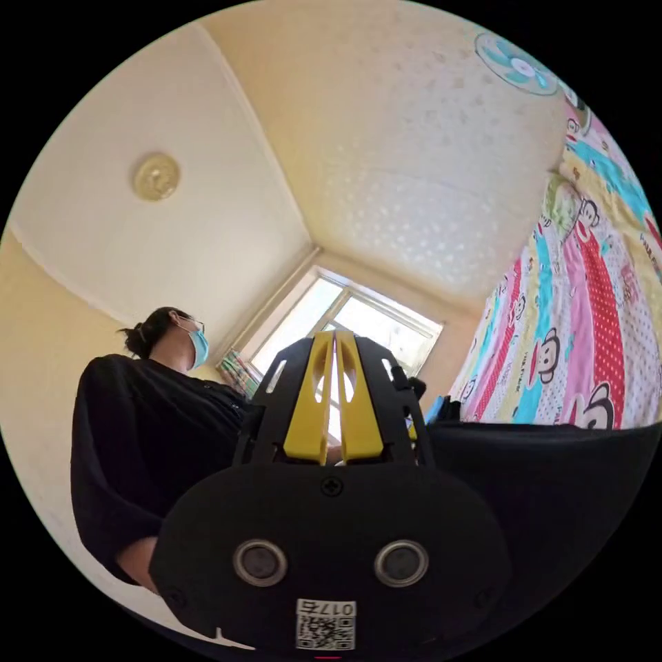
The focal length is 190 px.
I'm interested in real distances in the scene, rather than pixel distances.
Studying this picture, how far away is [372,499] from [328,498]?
1.2cm

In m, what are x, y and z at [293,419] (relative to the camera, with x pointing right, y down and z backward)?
(-0.014, 0.031, -0.069)

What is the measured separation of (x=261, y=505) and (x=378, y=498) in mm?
32

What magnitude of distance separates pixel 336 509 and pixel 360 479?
1.1 cm

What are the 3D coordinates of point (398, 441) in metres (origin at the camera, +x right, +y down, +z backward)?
(0.025, 0.037, -0.060)

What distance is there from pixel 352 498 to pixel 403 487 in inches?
0.58

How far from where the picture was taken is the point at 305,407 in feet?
0.241

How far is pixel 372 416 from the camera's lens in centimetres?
6.9

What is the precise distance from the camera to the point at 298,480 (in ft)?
0.148

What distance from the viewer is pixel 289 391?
0.080m

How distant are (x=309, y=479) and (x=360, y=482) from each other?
0.57 inches

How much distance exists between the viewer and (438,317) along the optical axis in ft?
6.648

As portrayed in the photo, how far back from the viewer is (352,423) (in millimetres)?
67

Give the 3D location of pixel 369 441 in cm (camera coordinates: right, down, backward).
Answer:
(1.4, 3.7, -6.1)

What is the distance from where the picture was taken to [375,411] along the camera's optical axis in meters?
0.071

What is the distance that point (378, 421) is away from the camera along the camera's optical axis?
67mm

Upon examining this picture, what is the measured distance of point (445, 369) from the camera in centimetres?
174.8

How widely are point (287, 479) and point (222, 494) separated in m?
0.020
